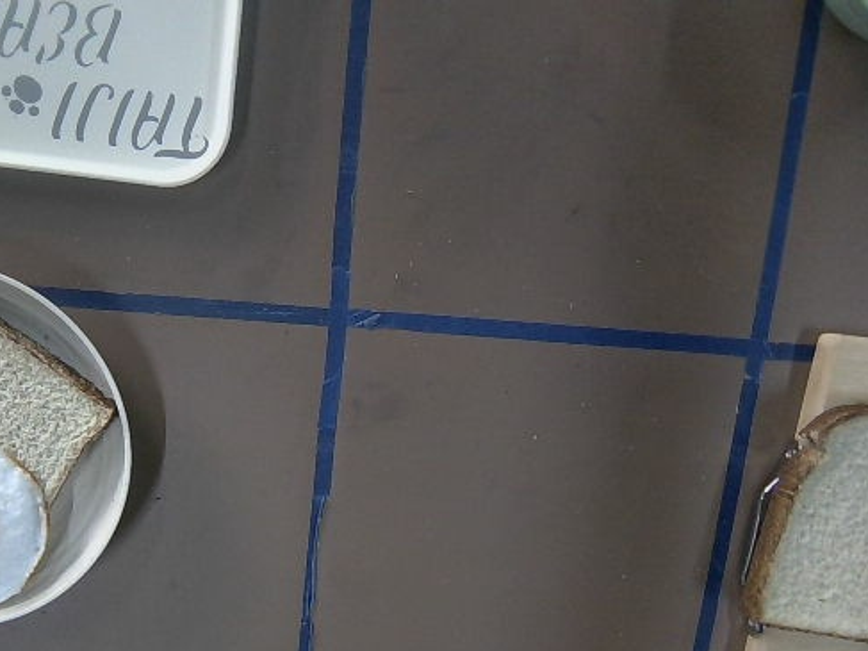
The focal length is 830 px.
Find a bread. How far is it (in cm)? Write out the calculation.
Position in the image: (813, 571)
Edges: (810, 421), (810, 630)
Size in the image = 630 - 421 = 209 px
True size ≈ 11.9 cm
Depth = focal length × true size / size in the image = 830 × 11.9 / 209 = 47.3 cm
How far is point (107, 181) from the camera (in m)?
0.44
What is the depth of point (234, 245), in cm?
44.6
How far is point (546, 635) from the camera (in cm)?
49.5
